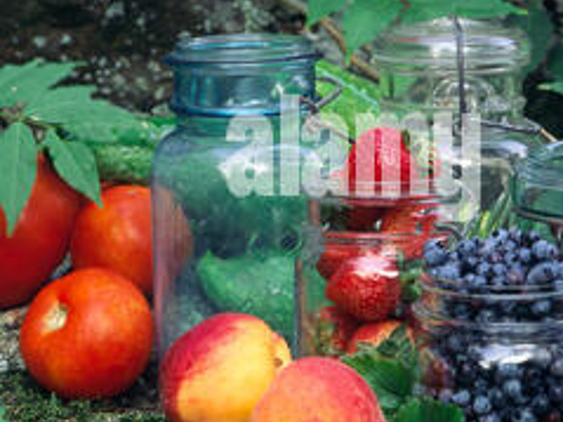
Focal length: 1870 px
> Wider than 18 cm? I mean the glass mason jar at (x=232, y=182).
No
> The jar filled with strawberries at (x=366, y=246): how long (cm)? Number only.
12.2
> 20 cm wide hole, the red tomato at (x=88, y=335) pass or not
Yes
> From where this photo was taken, how far away is the jar filled with blueberries at (x=519, y=361) (cm)? Number only.
88.9
